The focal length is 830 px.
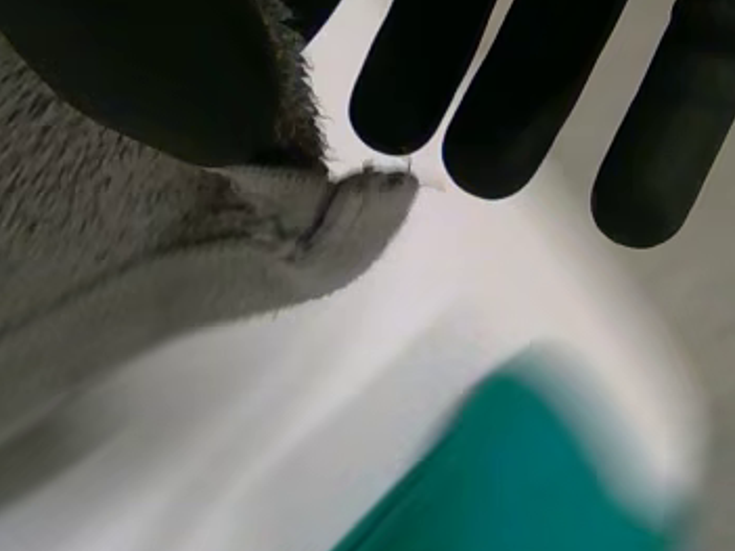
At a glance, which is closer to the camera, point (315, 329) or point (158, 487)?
point (158, 487)

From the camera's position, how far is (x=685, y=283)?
610 mm

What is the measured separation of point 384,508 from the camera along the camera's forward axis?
0.377m

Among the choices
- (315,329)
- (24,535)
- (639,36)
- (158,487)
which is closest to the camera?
(24,535)

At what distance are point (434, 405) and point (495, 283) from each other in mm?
153

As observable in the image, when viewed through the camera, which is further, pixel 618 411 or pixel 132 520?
pixel 618 411

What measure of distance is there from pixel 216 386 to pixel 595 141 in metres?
0.365

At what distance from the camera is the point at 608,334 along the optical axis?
65.3 centimetres

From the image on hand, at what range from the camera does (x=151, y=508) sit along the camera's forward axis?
0.302m

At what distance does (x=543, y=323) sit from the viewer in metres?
0.614

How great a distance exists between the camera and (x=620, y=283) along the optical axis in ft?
2.068

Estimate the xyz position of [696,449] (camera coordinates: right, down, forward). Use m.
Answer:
(0.263, 0.139, 0.662)

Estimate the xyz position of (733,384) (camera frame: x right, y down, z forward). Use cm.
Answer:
(27.9, 8.3, 62.6)

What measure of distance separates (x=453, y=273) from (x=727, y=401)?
25.6 centimetres

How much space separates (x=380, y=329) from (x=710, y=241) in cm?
28.2

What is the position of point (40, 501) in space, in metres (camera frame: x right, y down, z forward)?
(-0.105, 0.073, 0.273)

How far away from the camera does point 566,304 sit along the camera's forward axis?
656mm

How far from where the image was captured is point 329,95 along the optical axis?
0.541 m

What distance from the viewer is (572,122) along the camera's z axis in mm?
595

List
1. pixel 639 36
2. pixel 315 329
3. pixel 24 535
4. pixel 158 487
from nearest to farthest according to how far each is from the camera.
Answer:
1. pixel 24 535
2. pixel 158 487
3. pixel 315 329
4. pixel 639 36

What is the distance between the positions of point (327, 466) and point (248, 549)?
62mm

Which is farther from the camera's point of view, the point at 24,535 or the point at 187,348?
the point at 187,348

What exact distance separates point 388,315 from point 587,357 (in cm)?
24.2
